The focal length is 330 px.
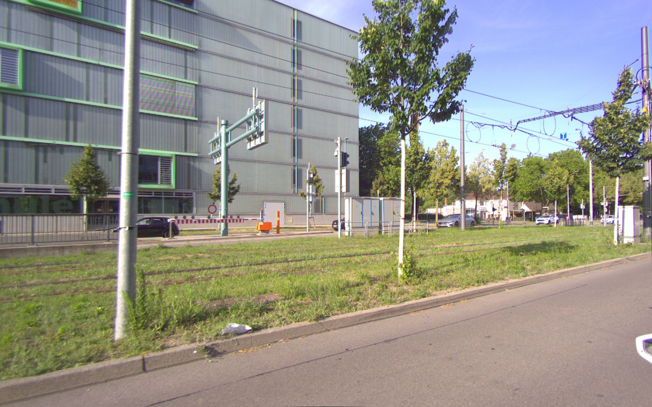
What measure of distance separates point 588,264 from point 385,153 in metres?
43.8

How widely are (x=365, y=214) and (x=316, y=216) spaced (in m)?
23.6

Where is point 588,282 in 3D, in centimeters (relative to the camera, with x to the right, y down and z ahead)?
(544, 153, 699)

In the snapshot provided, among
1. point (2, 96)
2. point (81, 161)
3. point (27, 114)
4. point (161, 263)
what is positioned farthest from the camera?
point (27, 114)

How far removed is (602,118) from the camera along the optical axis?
1392 centimetres

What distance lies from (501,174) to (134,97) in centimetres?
2854

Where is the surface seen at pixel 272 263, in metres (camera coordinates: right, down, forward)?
(-1.53, 1.50, 9.14)

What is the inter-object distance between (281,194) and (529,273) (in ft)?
114

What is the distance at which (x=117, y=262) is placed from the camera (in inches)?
349

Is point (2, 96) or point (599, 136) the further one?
point (2, 96)

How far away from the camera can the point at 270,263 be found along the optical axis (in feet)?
30.1

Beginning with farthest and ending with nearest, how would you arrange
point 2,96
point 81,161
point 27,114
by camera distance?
point 27,114, point 2,96, point 81,161

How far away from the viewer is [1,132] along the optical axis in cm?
2635

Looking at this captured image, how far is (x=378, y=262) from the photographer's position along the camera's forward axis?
9045 mm

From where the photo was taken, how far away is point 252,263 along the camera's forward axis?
909 cm

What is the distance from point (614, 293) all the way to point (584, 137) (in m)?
10.3

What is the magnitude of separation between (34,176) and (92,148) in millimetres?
6913

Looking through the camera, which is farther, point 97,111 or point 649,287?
point 97,111

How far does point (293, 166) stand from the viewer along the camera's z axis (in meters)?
41.4

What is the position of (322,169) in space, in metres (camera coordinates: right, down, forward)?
(-0.77, -4.65, 43.81)

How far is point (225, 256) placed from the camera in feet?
32.2

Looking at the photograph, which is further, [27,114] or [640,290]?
[27,114]

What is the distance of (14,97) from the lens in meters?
27.0
